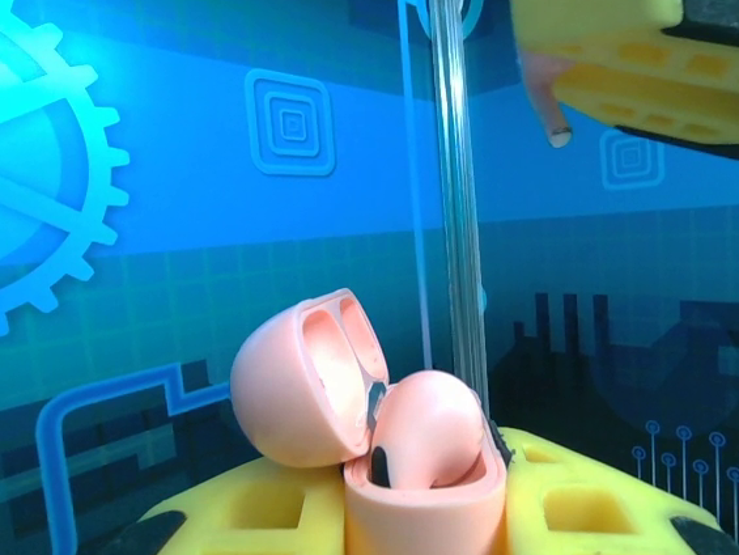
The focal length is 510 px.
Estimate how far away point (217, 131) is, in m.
0.521
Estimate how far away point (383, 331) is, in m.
0.696
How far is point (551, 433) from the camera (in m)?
0.747
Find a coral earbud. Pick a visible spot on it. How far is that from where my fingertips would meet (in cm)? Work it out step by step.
Where the fingertips would meet: at (425, 460), depth ~ 9.3 cm
Coral earbud: at (428, 433), depth ~ 6.9 cm
Forward = object depth - fingertip depth = 6.9 - 9.3 = -2.4 cm
Right of the fingertips ~ 0.0 cm
Down from the fingertips ~ -1.3 cm
Distance = sqrt(forward**2 + right**2 + down**2) = sqrt((-2.4)**2 + 0.0**2 + (-1.3)**2) = 2.7 cm
